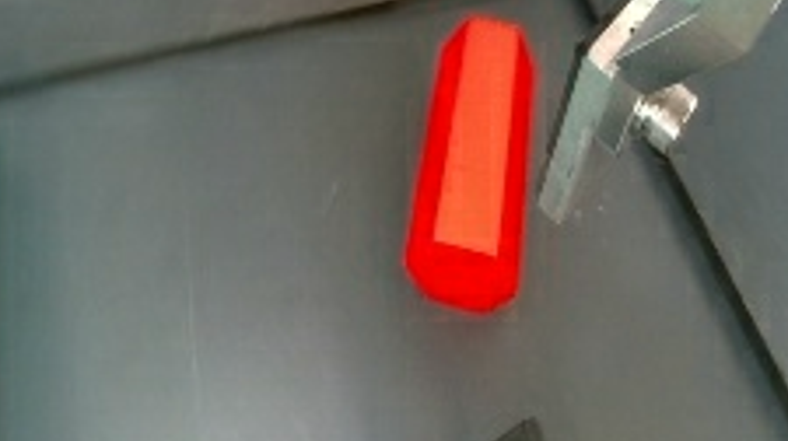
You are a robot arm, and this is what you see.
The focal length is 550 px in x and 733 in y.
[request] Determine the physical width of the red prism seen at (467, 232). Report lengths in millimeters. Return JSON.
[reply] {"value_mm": 49}
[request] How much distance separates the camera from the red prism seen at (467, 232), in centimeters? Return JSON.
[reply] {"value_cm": 22.7}
